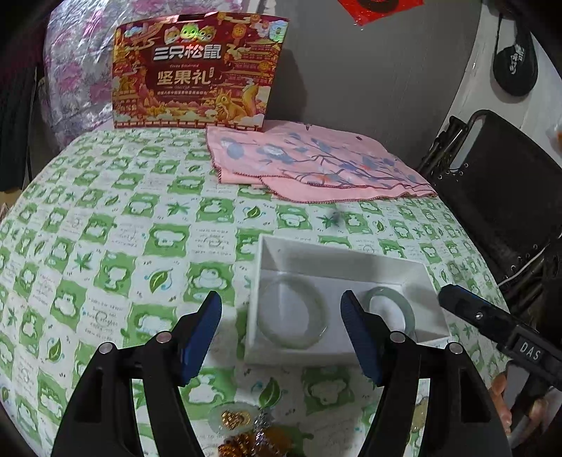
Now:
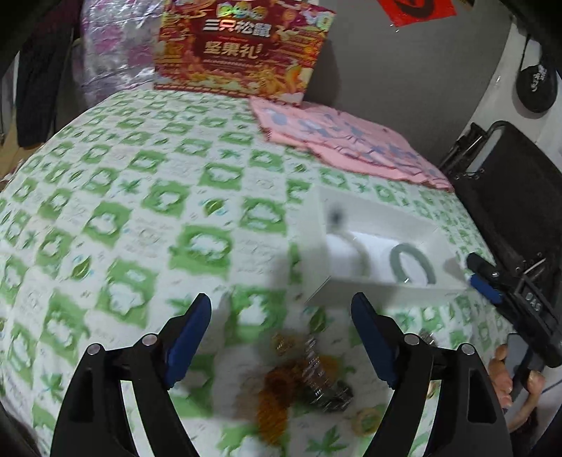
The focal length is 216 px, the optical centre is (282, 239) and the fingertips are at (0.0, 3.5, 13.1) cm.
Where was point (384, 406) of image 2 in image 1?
out of view
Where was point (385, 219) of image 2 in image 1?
[351, 262]
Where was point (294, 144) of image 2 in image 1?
[248, 182]
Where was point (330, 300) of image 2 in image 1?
[282, 370]
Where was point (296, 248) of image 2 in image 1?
[244, 317]
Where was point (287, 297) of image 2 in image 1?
[235, 373]
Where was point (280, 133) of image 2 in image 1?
[232, 172]
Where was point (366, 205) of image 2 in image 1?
[325, 251]
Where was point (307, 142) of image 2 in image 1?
[262, 178]
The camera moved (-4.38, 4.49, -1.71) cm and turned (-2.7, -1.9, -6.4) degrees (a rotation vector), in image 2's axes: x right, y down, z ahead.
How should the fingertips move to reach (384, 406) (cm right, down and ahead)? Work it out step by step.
In image 1: out of view, so can't triangulate
Estimated depth ≈ 11.5 cm
Right of the camera ≈ 7.8 cm
Down from the camera ≈ 12.8 cm
From the fingertips = (right, down, depth) - fingertips = (7.8, 12.8, 11.5) - (0.0, 3.5, 13.1) = (7.8, 9.3, -1.6) cm
Between the fingers? no
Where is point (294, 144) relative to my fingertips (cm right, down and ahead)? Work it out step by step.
In image 1: (248, 182)
Lens distortion: small
With the camera's turn undone = (248, 182) rotated by (2.7, 1.9, 6.4) degrees = (262, 168)
Disparity in x = 262 - 294 = -32 px
Pixels from centre = 262 - 282 = -20 px
Depth = (focal length × move right - pixels from centre × move ahead) / disparity = (216 × (-4.38) - (-20) × (-1.71)) / (-32) = (-946.08 - 34.2) / (-32) = -980.28 / (-32) = 30.6 cm
Right of the camera ≈ 1.7 cm
Down from the camera ≈ -14.4 cm
From the fingertips = (right, down, depth) - fingertips = (1.7, -14.4, 30.6) - (0.0, 3.5, 13.1) = (1.7, -17.9, 17.5) cm
Between the fingers? no
